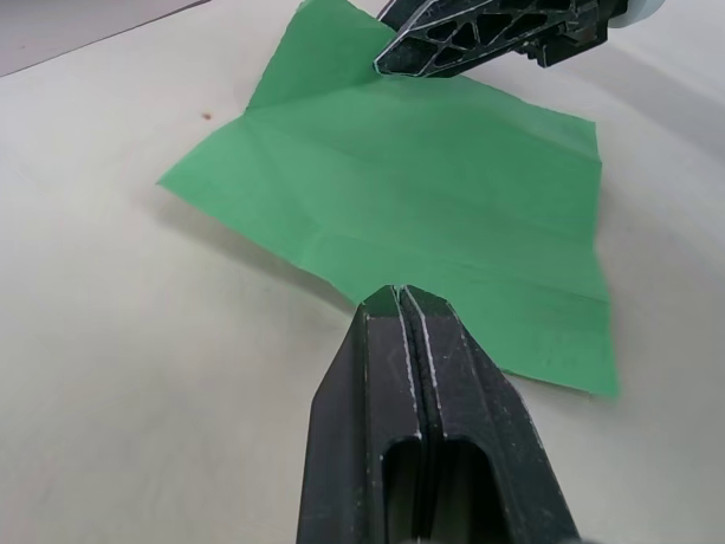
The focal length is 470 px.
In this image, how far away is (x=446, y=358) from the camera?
0.068 meters

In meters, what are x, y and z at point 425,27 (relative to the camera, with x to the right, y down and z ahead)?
(0.021, -0.081, 0.154)

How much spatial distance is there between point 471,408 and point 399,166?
0.113m

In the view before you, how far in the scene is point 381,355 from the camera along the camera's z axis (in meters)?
0.067

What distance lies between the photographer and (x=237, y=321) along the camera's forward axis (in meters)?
0.127

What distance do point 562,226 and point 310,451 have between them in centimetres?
15.8

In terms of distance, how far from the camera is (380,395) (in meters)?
0.062

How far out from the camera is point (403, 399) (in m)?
0.062

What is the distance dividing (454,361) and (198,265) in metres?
0.090

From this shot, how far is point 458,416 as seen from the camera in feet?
0.197

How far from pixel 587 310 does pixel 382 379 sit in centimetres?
11.5

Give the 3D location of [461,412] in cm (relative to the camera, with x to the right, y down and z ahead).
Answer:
(1.3, 1.8, 6.1)

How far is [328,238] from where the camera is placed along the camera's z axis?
0.134 m

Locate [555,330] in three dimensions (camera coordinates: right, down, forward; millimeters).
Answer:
(59, 18, 142)

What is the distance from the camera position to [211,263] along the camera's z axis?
5.26 inches

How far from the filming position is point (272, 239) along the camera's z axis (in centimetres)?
12.9
